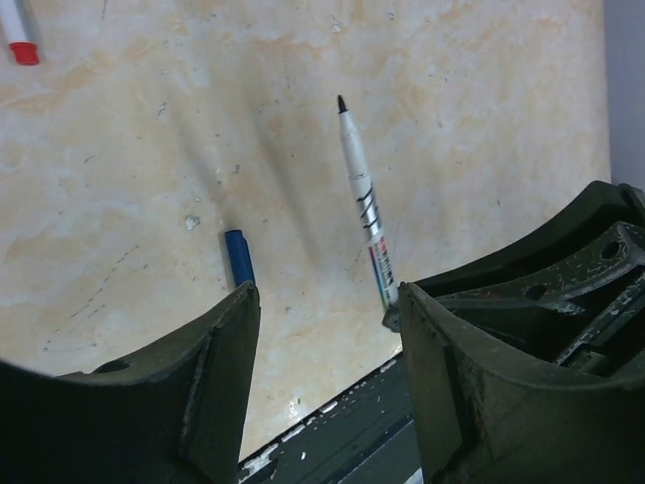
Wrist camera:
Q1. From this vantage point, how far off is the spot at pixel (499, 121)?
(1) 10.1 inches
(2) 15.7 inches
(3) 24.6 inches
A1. (2) 15.7 inches

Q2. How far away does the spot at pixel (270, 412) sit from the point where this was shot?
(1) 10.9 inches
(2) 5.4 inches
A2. (1) 10.9 inches

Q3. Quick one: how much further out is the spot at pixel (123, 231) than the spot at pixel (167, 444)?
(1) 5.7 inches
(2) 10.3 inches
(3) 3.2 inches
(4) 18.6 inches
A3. (1) 5.7 inches

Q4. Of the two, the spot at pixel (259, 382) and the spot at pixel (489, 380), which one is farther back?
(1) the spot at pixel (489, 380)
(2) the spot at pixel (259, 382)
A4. (2) the spot at pixel (259, 382)

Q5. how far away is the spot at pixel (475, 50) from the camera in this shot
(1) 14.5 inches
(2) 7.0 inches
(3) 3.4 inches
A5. (1) 14.5 inches

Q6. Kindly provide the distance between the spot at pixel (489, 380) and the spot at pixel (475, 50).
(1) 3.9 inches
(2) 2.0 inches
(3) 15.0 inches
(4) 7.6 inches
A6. (3) 15.0 inches

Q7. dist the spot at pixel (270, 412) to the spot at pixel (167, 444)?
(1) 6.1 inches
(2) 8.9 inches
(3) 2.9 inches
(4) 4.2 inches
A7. (2) 8.9 inches

